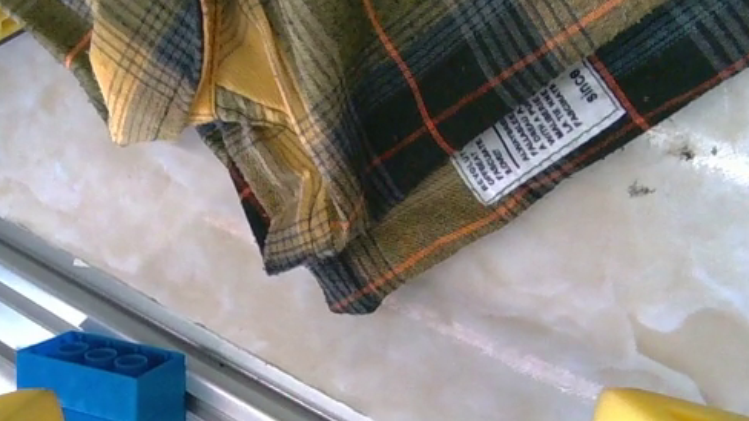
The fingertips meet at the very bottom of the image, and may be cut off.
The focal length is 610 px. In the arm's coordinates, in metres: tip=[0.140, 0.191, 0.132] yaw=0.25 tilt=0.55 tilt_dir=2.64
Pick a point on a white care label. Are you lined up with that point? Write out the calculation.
White care label: at (539, 131)
Where the gripper would land: (471, 267)
Gap right in the picture ~ 0.022 m
Gap up in the picture ~ 0.045 m
Picture right, in the arm's axes = (cos(yaw), sin(yaw)) = (cos(0.25), sin(0.25)) = (0.969, 0.247)
Picture up, in the arm's axes = (-sin(yaw), cos(yaw)) = (-0.247, 0.969)
Move = gap right * picture right + gap up * picture up = 0.022 * (0.969, 0.247) + 0.045 * (-0.247, 0.969) = (0.010, 0.049) m
Target = tip + move = (0.140, 0.191) + (0.010, 0.049) = (0.150, 0.240) m
Distance to move = sqrt(0.010**2 + 0.049**2) = 0.050 m
Lined up (within 0.02 m)? 0.050 >= 0.02, so no
